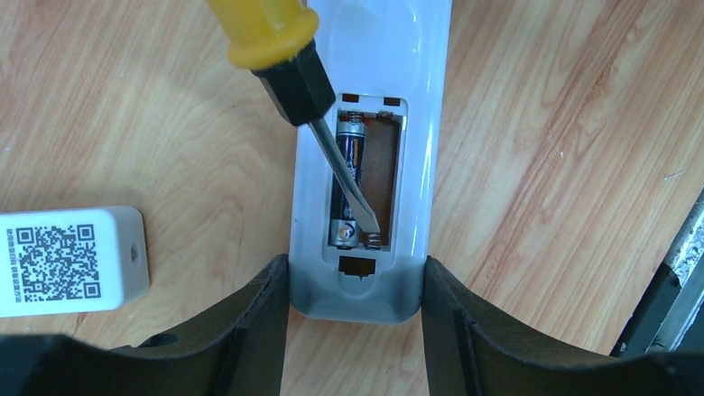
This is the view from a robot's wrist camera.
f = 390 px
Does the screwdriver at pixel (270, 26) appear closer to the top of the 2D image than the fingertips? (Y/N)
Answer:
Y.
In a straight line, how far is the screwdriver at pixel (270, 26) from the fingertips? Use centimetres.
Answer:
That's about 9.8 cm.
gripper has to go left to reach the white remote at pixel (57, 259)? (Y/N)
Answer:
Y
